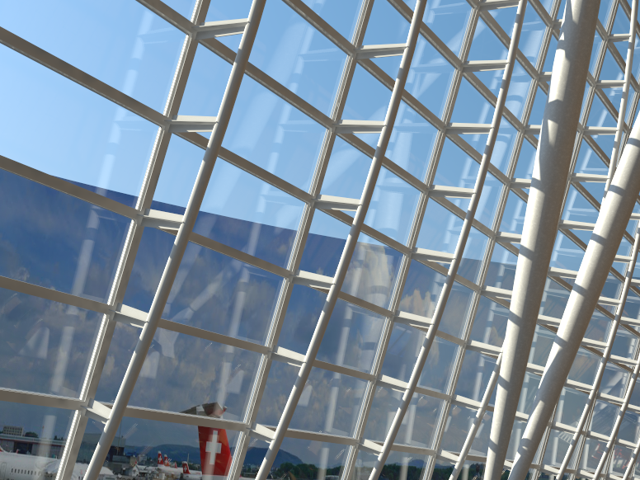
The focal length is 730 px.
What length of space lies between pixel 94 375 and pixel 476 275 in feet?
28.1

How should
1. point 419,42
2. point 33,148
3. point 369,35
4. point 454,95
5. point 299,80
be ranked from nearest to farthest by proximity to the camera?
point 33,148
point 299,80
point 369,35
point 419,42
point 454,95

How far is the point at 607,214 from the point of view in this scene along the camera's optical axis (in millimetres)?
14835

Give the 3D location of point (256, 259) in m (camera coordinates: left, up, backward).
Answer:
(0.85, -0.26, -9.71)

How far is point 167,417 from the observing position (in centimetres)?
884

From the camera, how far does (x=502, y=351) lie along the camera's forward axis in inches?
541

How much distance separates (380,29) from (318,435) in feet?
20.5

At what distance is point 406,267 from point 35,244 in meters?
6.63

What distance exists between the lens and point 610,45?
57.8 feet

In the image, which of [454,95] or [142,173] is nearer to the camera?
[142,173]

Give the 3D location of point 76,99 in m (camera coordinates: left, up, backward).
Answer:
(2.51, 1.44, -7.64)

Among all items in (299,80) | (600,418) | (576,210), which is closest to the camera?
(299,80)

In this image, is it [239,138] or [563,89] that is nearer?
[239,138]

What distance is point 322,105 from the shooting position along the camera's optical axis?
10.5 m

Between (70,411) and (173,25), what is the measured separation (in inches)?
177

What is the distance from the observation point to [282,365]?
1044cm

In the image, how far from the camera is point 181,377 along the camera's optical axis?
9044mm

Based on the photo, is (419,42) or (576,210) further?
(576,210)

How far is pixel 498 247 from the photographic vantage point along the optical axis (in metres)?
15.0

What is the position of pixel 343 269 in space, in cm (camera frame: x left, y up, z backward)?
(-31, -40, -974)

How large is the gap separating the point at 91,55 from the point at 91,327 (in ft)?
9.47

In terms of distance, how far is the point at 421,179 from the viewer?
12.6 m

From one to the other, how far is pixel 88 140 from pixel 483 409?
9.12 meters
